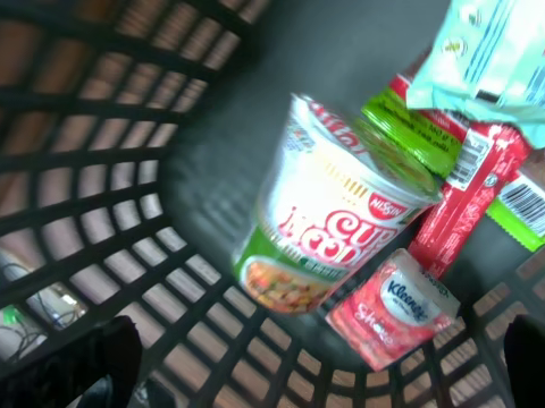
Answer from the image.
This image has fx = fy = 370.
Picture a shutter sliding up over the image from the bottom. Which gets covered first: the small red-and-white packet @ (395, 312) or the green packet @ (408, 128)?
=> the small red-and-white packet
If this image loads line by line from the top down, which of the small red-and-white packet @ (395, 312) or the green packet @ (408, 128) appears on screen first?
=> the green packet
